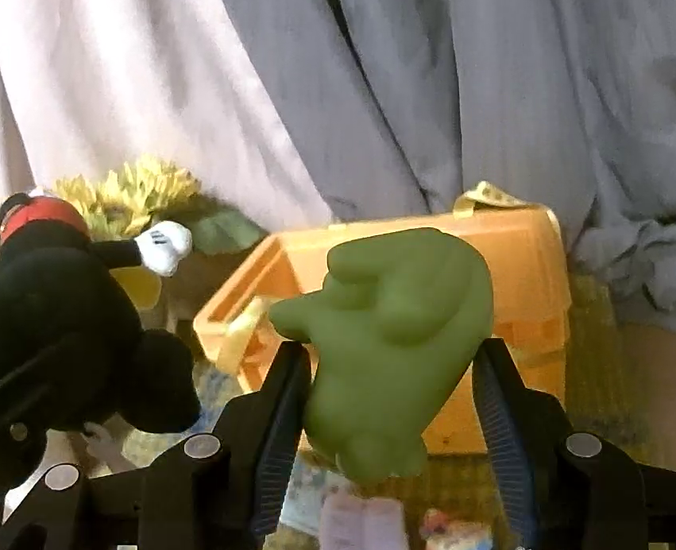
### What's farther from the viewpoint: the point at (246, 332) or the point at (54, 145)?
point at (54, 145)

### Which sits further from the lens, the point at (218, 497) or the point at (245, 203)?
point at (245, 203)

### Depth reading at the green soft toy seen at (392, 352) in cm? Leave out the unit.
9.7

